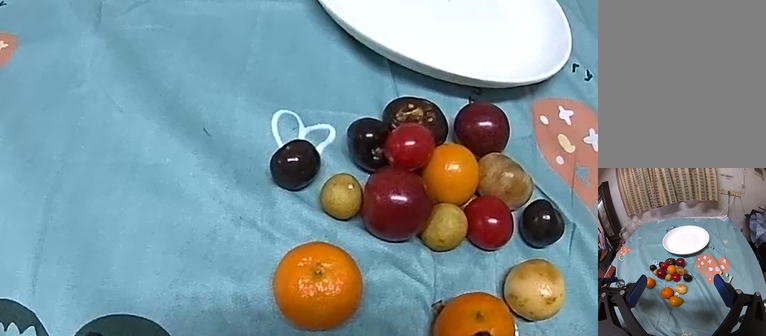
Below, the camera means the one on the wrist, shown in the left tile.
Any idea how wide the lone orange near (x=318, y=285) is, in inches? No need to be exact.
2 in

